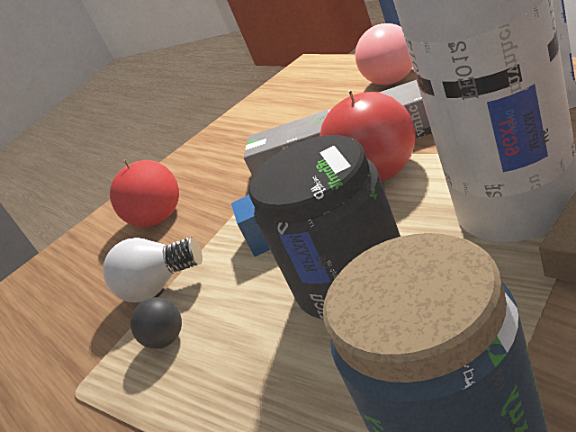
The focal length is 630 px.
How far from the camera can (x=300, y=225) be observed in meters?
0.397

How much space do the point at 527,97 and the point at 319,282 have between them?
0.172 meters

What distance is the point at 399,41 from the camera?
2.224 feet

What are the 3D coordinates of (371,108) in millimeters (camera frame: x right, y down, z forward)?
(69, -89, 525)

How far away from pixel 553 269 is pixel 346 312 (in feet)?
0.682

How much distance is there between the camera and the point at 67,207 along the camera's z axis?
2672 mm

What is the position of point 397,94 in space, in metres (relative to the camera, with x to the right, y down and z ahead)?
(0.105, -0.116, 0.609)

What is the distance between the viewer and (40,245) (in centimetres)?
247.0

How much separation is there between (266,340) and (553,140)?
23.5 centimetres

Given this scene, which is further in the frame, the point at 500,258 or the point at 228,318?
the point at 228,318

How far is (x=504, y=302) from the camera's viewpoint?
237 millimetres

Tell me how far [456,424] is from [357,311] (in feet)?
0.178

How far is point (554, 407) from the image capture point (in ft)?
1.110

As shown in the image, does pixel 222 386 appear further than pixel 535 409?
Yes

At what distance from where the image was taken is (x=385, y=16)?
8.992 ft

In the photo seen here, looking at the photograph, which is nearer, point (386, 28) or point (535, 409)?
point (535, 409)

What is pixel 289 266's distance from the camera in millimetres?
424
